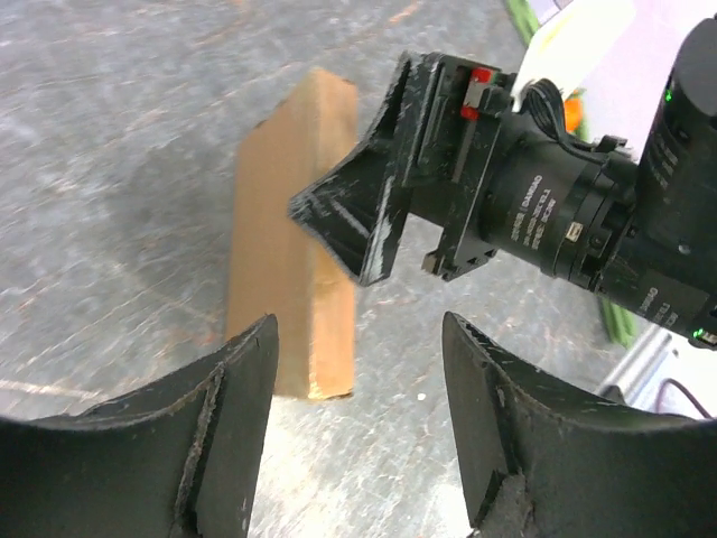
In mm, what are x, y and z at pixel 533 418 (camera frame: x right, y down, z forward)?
(27, 24, 71)

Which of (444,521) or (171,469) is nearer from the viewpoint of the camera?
(171,469)

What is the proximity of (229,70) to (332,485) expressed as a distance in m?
0.37

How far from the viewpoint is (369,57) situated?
1.563 feet

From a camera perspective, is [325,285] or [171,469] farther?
[325,285]

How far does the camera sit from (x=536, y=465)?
0.07 metres

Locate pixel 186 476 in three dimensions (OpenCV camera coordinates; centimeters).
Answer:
(-3.0, 3.4, 7.3)

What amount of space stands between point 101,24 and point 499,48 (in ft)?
1.63

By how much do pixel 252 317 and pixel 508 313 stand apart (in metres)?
0.34

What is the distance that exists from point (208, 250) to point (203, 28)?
19.7cm

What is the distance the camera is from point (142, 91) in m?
0.34

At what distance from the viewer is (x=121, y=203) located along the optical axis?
1.049 ft

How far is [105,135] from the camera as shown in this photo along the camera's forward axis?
0.32 metres

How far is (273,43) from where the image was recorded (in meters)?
0.41

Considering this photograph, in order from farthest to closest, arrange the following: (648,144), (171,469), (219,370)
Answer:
(648,144) → (219,370) → (171,469)

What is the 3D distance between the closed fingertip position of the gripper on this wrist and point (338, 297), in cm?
10.6

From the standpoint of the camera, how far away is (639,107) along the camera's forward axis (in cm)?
63.9

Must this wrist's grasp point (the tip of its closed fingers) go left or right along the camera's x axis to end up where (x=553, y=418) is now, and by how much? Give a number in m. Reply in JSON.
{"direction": "right", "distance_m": 0.031}

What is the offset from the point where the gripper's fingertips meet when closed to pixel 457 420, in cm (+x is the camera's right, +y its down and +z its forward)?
(2.8, 2.3, -2.5)

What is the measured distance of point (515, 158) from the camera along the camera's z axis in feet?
0.62

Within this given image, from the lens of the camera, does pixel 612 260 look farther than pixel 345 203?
No

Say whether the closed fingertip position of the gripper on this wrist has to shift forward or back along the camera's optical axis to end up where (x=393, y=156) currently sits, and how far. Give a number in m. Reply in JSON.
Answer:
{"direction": "forward", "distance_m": 0.028}

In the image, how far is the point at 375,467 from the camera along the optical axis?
1.299 ft

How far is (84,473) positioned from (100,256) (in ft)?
0.99

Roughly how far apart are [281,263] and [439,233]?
0.25 metres

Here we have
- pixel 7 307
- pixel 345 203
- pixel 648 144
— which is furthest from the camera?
pixel 7 307

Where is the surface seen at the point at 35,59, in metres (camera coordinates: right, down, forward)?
(-0.232, -0.147, 0.305)
